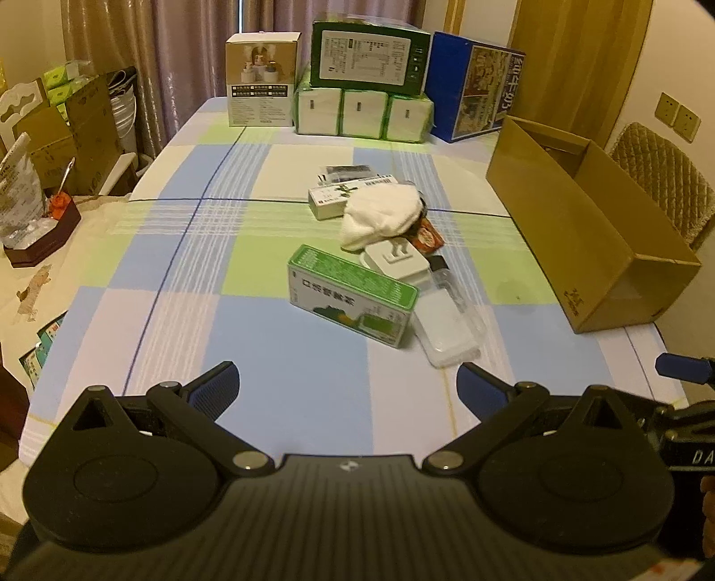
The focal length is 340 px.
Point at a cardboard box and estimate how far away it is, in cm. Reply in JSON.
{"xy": [614, 261], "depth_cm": 26.9}
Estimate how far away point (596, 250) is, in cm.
29.7
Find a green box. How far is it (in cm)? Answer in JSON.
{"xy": [371, 303], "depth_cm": 28.1}
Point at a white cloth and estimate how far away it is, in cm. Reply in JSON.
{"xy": [380, 210], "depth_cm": 36.8}
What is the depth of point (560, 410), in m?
0.078
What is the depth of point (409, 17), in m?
1.156
